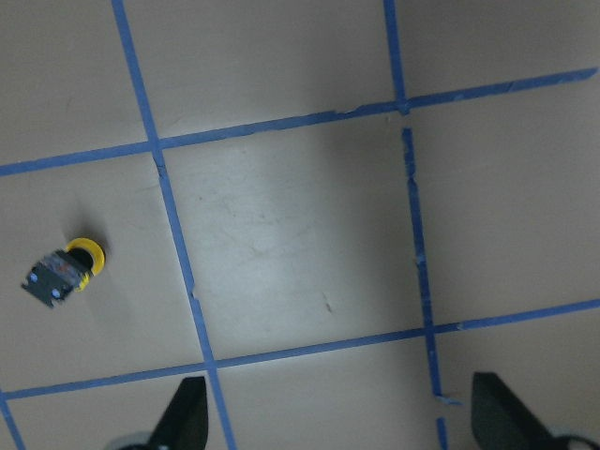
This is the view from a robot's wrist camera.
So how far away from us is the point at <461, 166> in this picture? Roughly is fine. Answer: The depth is 43cm.
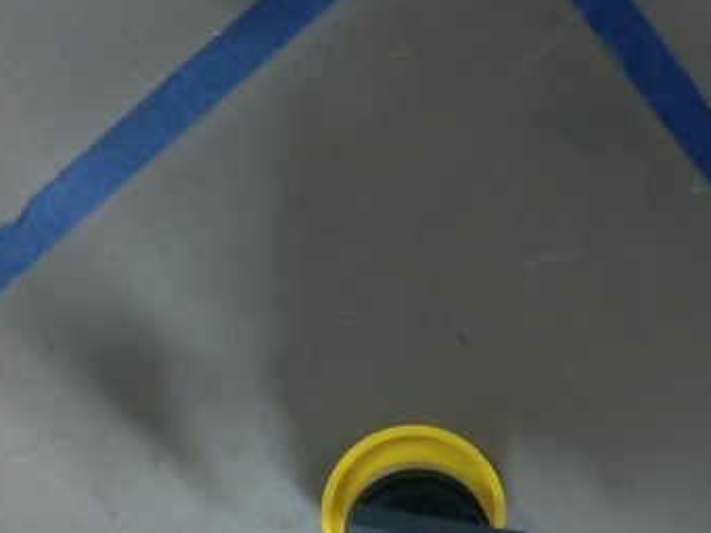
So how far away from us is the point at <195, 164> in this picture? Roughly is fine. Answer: The depth is 20cm.
